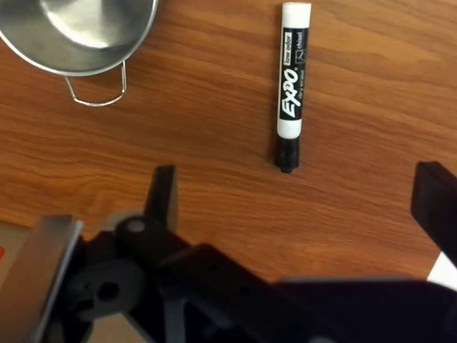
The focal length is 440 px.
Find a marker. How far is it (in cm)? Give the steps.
Pixel: (296, 10)
Opposite edges: (288, 173), (297, 2)
Span in pixels = sqrt((297 - 288)^2 + (173 - 2)^2) = 171 px
True span ≈ 12.0 cm
Distance from the camera = focal length * true span / span in pixels = 440 * 12.0 / 171 = 30.9 cm
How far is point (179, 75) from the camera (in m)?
0.314
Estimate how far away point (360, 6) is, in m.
0.297
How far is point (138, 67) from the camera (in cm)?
31.3
